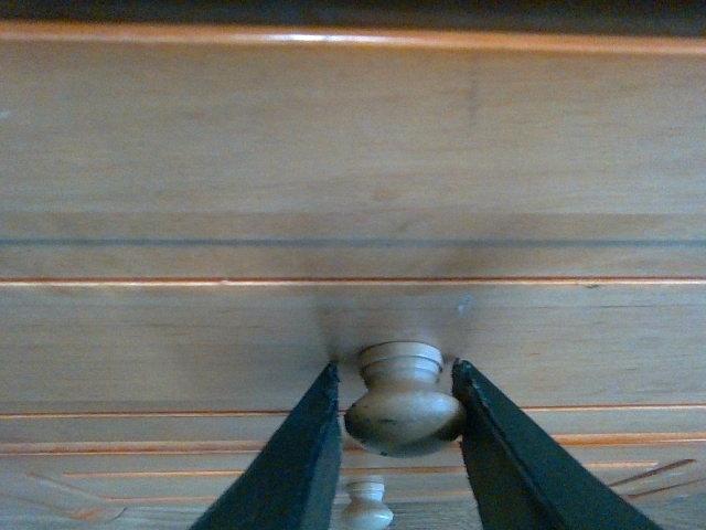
- What's farther from the viewpoint: the spot at pixel (638, 447) or the spot at pixel (179, 307)?
- The spot at pixel (638, 447).
- From the camera, how far is the round wooden drawer knob at (405, 410)? Report lengths in cm. Round it.
- Approx. 8 centimetres.
- What is the depth value of the spot at pixel (313, 276)? Report lengths in cm. Round it.
- Approx. 7 centimetres.
- Give me the range from the camera to the spot at pixel (49, 268). Report lengths in cm. Round it.
- Approx. 7 centimetres.
- Where along the depth axis is the spot at pixel (10, 225), counting from the camera? Report lengths in cm. Round it.
- Approx. 6 centimetres.
- How far does the spot at pixel (134, 240) lie from the point of view of this shot? Report lengths in cm. Round it.
- Approx. 6 centimetres.
- In this picture, how far from the camera is the spot at pixel (673, 444)? Report lengths in cm. Round it.
- Approx. 17 centimetres.
